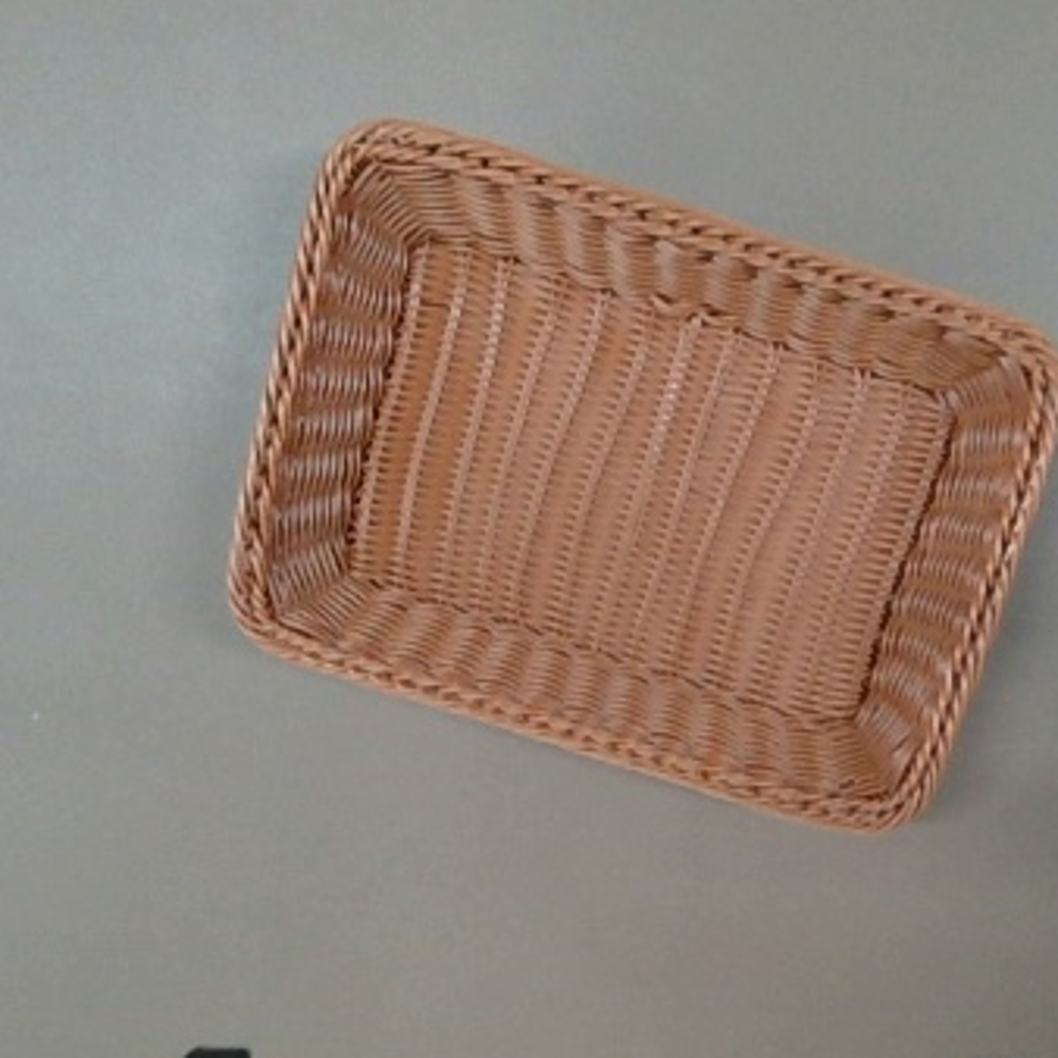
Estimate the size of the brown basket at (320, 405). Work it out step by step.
Real size ≈ 34.7 cm
Edges: (272, 363), (1006, 599)
Size in pixels = √((1006 - 272)² + (599 - 363)²) = 771 px
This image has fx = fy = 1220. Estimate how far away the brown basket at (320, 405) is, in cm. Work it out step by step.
Depth = focal length · real size / size in pixels = 1220 · 34.7 / 771 = 54.9 cm
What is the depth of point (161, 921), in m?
0.661
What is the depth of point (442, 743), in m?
0.638
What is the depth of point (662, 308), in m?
0.590
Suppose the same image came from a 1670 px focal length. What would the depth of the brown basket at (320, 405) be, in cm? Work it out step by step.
Depth = focal length · real size / size in pixels = 1670 · 34.7 / 771 = 75.2 cm
